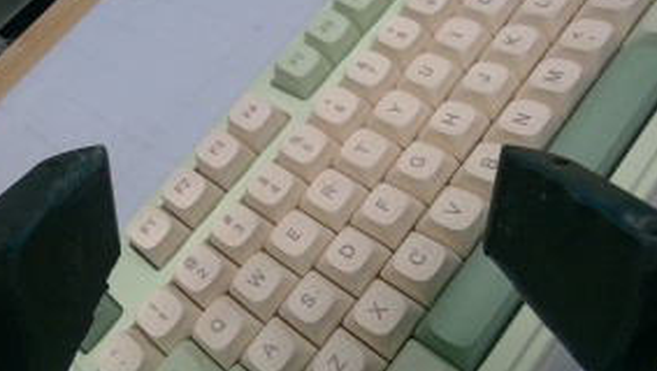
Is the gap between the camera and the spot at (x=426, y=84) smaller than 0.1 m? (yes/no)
no
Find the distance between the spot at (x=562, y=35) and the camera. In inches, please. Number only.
7.1
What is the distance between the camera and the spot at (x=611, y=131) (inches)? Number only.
6.2
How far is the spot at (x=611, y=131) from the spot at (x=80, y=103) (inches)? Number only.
10.8
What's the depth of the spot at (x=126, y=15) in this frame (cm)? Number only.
33.4
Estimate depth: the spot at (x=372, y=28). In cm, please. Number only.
20.8
